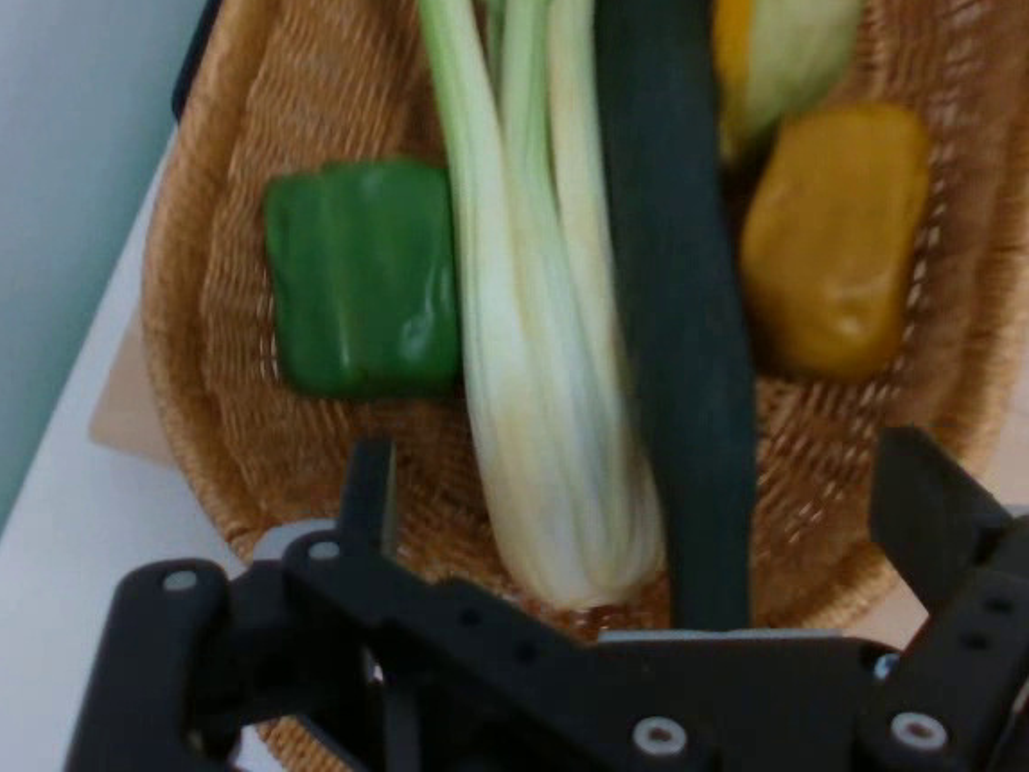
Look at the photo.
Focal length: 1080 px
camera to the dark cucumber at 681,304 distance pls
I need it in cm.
Around 32.8 cm.

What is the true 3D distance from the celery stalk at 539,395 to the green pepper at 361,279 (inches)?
The distance is about 2.7 in.

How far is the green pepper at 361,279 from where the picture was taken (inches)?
Maybe 13.6 in.

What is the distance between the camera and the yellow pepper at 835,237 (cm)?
Depth: 33.0 cm.

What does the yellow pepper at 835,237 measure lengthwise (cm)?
It's about 8.8 cm long.

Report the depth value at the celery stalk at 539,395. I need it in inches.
It's about 13.3 in away.

